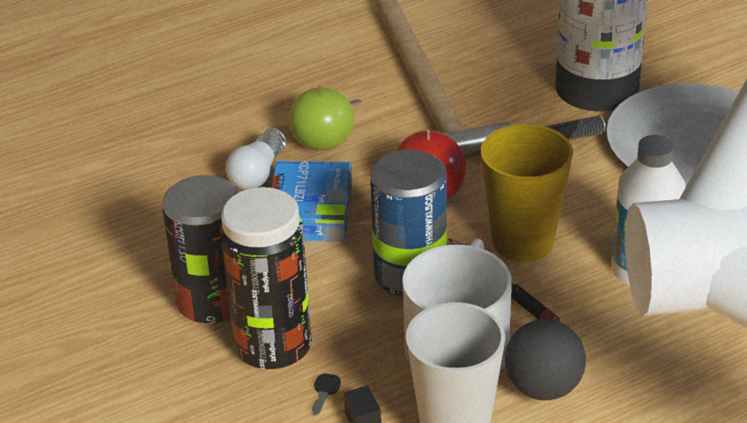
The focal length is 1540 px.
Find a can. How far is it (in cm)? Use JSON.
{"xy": [197, 246], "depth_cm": 129.4}
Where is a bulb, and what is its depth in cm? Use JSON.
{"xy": [255, 159], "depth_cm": 147.9}
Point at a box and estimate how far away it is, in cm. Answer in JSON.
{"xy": [318, 196], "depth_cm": 145.0}
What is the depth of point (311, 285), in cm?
139.3
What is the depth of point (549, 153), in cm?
140.0
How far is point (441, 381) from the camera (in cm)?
115.8
